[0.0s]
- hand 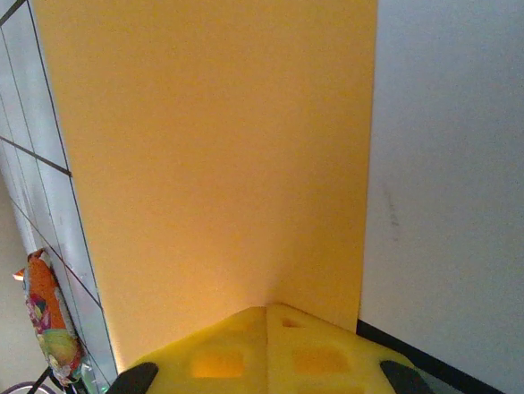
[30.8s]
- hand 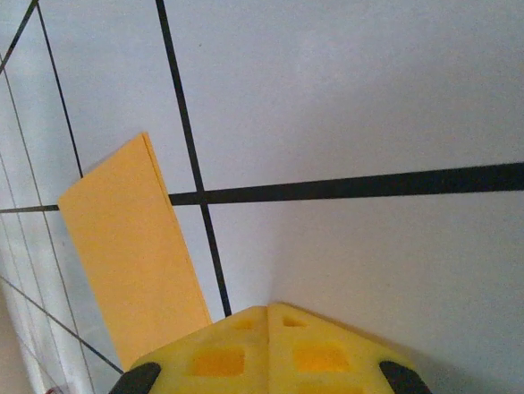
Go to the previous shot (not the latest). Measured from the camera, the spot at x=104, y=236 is 191 mm away.
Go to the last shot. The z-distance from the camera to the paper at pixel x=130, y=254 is 153 mm.
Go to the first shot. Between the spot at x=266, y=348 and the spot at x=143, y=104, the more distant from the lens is the spot at x=143, y=104.
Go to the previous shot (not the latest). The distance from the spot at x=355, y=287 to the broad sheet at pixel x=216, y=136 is 48 mm.
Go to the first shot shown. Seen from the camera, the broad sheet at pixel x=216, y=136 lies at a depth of 88 mm.
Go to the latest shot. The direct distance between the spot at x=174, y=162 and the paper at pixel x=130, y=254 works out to 63 mm.
